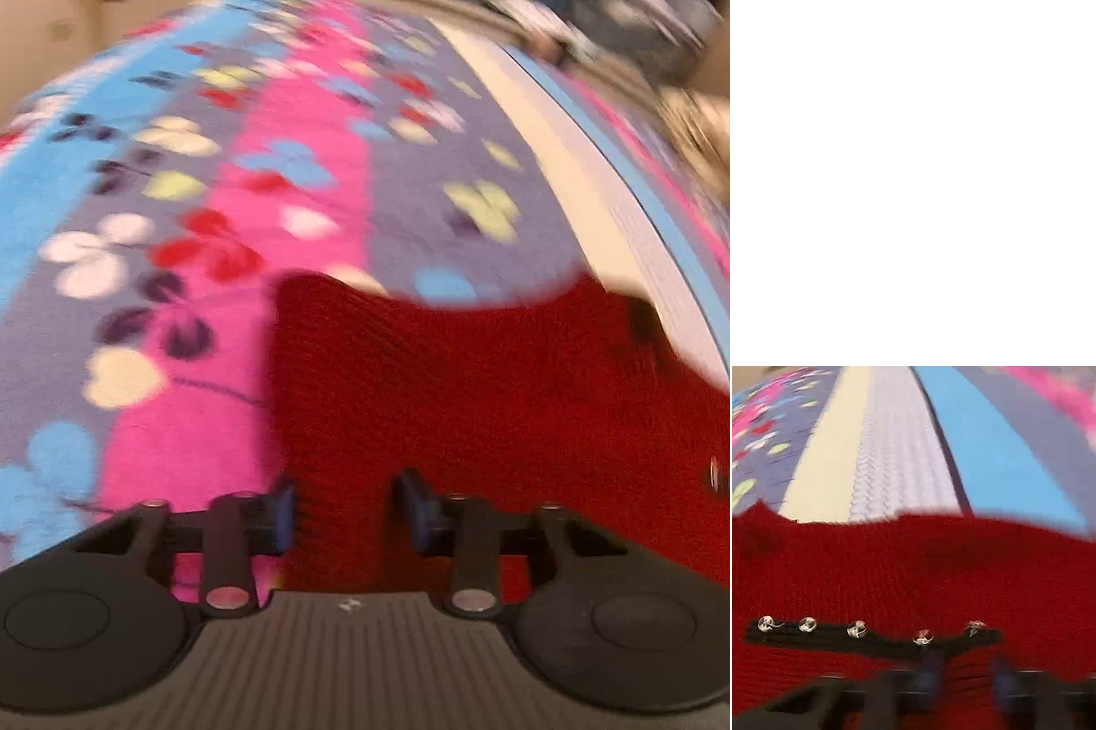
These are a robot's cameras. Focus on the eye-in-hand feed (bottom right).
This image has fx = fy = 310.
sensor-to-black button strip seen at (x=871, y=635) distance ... 16.3cm
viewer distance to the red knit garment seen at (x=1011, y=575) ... 18.9cm
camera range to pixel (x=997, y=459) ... 34.0cm
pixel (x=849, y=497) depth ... 32.4cm
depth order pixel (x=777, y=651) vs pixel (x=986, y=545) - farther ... pixel (x=986, y=545)
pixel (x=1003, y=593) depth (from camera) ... 18.1cm
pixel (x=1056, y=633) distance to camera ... 15.5cm
